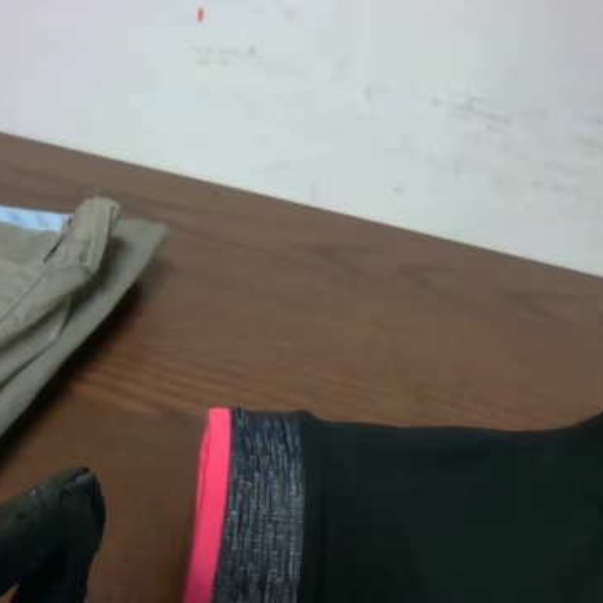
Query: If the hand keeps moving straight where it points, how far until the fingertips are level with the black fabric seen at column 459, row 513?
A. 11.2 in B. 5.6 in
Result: B
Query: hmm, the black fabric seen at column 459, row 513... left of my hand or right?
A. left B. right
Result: B
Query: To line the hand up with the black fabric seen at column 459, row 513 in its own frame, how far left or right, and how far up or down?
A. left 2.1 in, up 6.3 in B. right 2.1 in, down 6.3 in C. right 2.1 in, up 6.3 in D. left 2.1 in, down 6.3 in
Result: B
